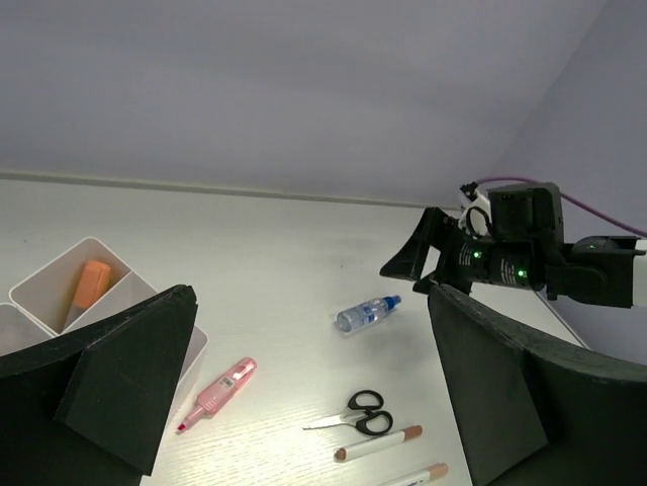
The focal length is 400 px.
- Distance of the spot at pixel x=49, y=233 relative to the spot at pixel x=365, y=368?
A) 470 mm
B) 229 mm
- A)
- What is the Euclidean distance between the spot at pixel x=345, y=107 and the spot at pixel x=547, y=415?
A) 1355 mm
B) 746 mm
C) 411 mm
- B)
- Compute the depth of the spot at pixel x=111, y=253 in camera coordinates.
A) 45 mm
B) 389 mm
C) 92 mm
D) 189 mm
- B)
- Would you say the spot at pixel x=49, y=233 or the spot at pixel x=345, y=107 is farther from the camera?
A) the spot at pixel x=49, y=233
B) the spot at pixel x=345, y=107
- B)
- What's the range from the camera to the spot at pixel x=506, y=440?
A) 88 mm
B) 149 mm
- A)
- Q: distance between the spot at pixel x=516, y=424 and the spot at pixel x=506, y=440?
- 7 mm
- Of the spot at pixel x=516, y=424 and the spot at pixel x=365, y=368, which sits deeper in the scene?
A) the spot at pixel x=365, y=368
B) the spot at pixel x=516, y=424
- A)
